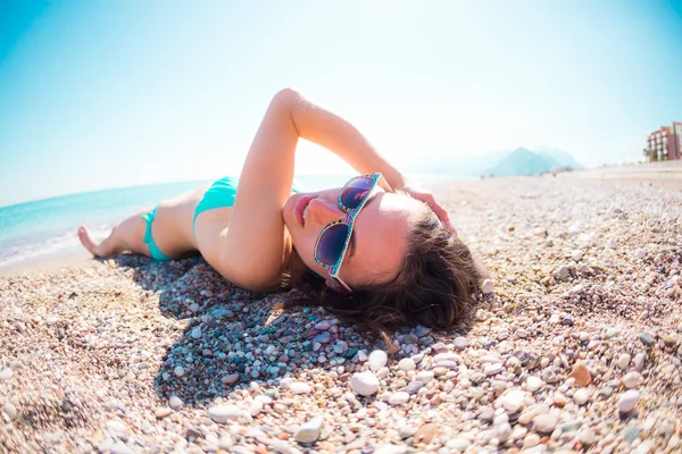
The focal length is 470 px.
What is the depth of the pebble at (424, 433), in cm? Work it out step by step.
Endpoints: (414, 433), (438, 433)
Physical size ≈ 2.1 cm
Apparent size = 438 - 414 = 24 px
Distance from the camera = focal length * physical size / apparent size = 470 * 2.1 / 24 = 41.1 cm
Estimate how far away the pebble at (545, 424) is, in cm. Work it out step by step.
Endpoints: (532, 421), (557, 421)
Physical size ≈ 2.0 cm
Apparent size = 557 - 532 = 25 px
Distance from the camera = focal length * physical size / apparent size = 470 * 2.0 / 25 = 37.6 cm
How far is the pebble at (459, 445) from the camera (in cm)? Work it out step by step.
Endpoints: (446, 443), (469, 446)
Physical size ≈ 1.9 cm
Apparent size = sqrt((469 - 446)^2 + (446 - 443)^2) = 23 px
Distance from the camera = focal length * physical size / apparent size = 470 * 1.9 / 23 = 38.8 cm
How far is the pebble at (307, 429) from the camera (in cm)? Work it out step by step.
Endpoints: (294, 439), (323, 421)
Physical size ≈ 3.0 cm
Apparent size = sqrt((323 - 294)^2 + (439 - 421)^2) = 34 px
Distance from the camera = focal length * physical size / apparent size = 470 * 3.0 / 34 = 41.5 cm
